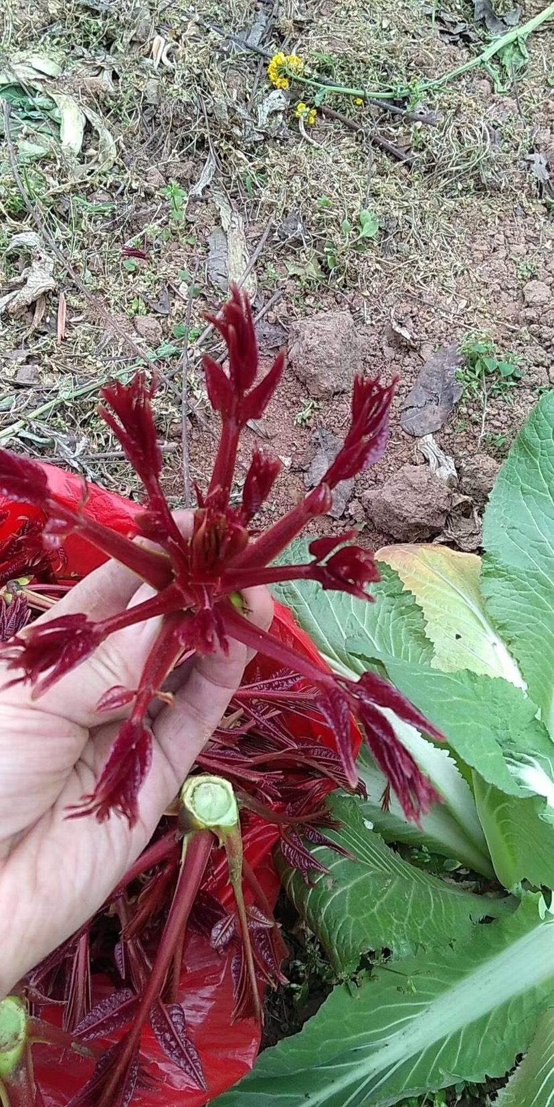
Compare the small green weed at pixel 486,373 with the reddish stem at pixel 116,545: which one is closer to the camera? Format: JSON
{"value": "reddish stem"}
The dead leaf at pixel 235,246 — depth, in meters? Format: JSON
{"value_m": 0.825}
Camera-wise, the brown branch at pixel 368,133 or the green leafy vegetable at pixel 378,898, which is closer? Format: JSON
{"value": "green leafy vegetable"}
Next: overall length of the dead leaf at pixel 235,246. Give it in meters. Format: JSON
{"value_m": 0.082}
